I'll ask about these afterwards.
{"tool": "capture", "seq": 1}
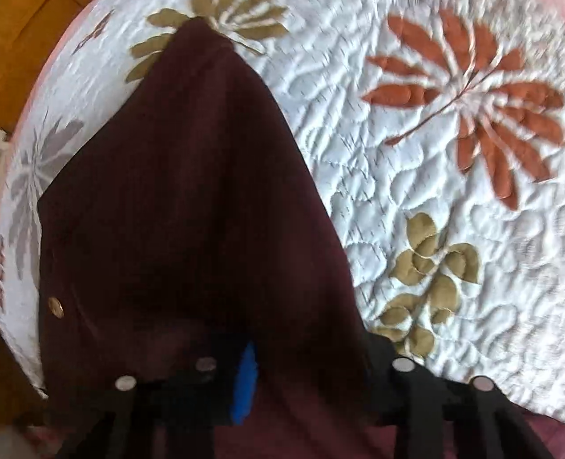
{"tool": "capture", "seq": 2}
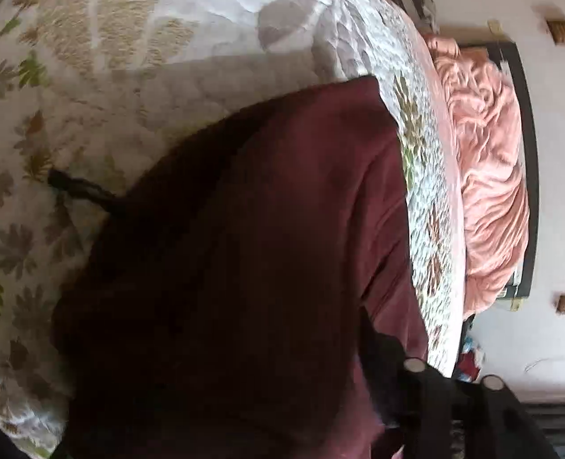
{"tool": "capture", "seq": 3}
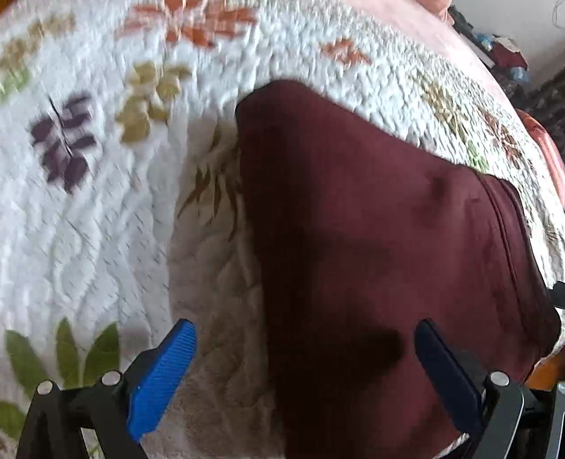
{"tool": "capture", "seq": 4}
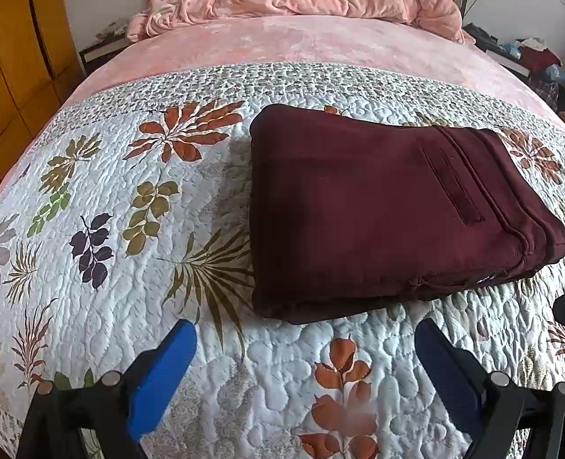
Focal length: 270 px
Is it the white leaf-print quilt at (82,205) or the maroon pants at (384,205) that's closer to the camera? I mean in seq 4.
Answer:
The maroon pants
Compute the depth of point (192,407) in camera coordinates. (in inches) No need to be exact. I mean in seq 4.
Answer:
6 in
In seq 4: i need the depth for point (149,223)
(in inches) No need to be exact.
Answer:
10 in
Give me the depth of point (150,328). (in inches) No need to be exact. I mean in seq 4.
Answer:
8 in
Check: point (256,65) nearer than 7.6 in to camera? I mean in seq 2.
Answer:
Yes
